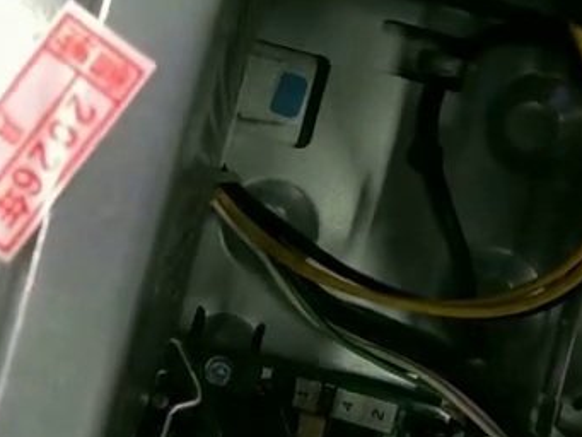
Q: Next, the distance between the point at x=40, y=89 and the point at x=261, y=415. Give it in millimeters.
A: 113
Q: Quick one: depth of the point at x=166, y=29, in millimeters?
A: 39
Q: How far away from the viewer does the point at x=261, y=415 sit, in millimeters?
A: 141
